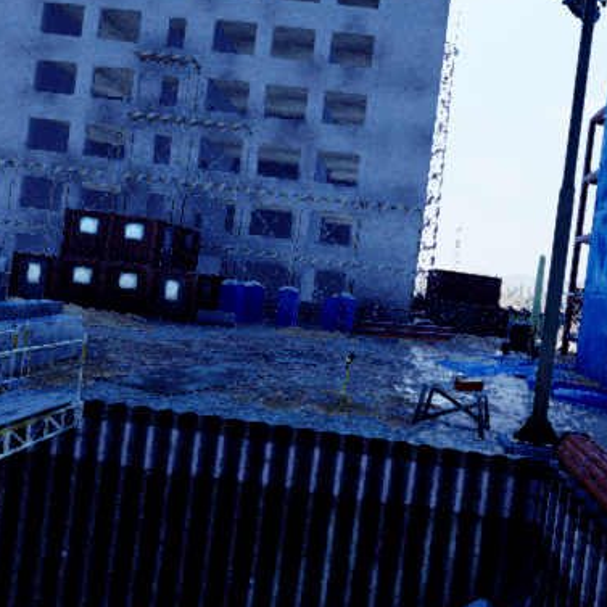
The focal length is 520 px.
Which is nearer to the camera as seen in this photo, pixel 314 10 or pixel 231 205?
pixel 314 10

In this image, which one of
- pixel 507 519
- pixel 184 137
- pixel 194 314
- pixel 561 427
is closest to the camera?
pixel 507 519

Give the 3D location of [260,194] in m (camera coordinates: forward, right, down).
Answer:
(35.10, -2.69, -7.39)

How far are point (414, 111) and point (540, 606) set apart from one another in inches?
1196

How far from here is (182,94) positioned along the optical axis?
3613 centimetres

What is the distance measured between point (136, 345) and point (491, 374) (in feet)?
44.7

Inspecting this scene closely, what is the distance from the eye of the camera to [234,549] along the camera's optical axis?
1120 cm

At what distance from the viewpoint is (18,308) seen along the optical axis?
14617mm

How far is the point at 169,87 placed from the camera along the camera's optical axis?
40229 millimetres

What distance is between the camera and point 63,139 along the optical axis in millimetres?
42428

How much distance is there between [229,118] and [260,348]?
65.7 feet

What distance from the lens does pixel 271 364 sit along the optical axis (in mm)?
18535

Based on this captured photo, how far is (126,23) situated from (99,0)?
10.2 ft

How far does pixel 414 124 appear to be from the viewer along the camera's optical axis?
33.3 meters

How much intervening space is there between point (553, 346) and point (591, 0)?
758cm

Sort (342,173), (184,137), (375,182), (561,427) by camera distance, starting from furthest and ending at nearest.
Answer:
(342,173) → (184,137) → (375,182) → (561,427)

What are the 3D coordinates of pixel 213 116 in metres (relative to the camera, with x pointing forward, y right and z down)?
(35.78, -5.86, -12.71)

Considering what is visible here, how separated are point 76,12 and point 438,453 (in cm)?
4257

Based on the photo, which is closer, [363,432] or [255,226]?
[363,432]

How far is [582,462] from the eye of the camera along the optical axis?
27.8 feet

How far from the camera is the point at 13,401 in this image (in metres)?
11.1

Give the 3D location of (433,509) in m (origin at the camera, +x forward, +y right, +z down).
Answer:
(10.41, 2.71, 4.21)

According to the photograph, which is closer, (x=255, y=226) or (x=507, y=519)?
(x=507, y=519)
